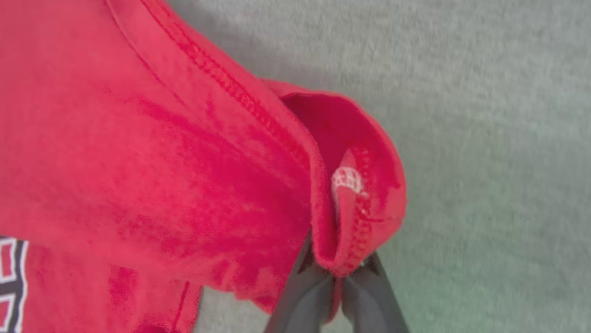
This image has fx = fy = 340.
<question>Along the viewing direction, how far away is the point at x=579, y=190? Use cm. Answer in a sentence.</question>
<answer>Looking through the camera, the point at x=579, y=190 is about 10.9 centimeters away.</answer>
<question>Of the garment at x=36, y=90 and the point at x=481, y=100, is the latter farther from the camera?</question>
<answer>No.</answer>
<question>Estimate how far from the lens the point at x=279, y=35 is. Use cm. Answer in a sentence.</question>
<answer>Measured from the camera, the point at x=279, y=35 is 13.3 centimeters away.</answer>
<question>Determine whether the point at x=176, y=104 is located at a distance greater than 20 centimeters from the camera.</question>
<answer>No.</answer>
